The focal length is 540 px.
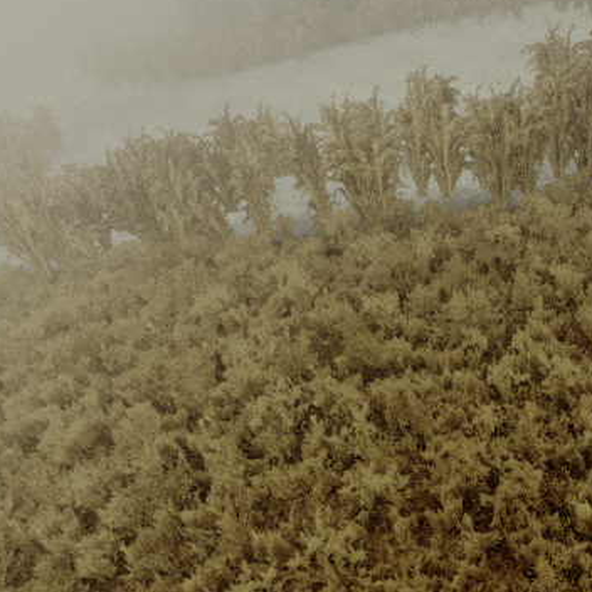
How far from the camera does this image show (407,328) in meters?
6.88

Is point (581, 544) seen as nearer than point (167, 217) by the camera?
Yes

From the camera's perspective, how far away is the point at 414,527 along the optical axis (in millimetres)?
4811

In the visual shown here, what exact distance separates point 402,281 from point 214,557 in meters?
4.34

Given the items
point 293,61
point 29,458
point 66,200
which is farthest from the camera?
point 293,61

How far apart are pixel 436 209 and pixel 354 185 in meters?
1.46

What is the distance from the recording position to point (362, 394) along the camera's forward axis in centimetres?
596

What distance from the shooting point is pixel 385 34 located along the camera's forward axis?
24818mm

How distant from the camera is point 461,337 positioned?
21.0 feet

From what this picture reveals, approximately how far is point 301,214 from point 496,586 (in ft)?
27.6

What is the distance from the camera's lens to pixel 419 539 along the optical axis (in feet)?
15.5

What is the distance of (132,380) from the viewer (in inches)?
299

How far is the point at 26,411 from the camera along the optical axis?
7721 mm

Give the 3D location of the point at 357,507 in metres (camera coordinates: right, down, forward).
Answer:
(0.62, 2.04, 5.16)

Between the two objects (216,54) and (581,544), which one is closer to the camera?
(581,544)

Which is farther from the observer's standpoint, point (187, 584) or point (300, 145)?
point (300, 145)

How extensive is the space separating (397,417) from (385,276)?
2.89m

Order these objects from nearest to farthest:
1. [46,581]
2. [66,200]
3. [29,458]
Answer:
[46,581], [29,458], [66,200]

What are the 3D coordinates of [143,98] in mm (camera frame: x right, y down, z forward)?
(-7736, -10304, 29237)

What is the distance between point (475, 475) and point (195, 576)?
9.17 feet

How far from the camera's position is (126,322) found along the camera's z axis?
353 inches

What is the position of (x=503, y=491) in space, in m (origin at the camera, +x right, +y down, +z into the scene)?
(1.70, 1.59, 4.19)
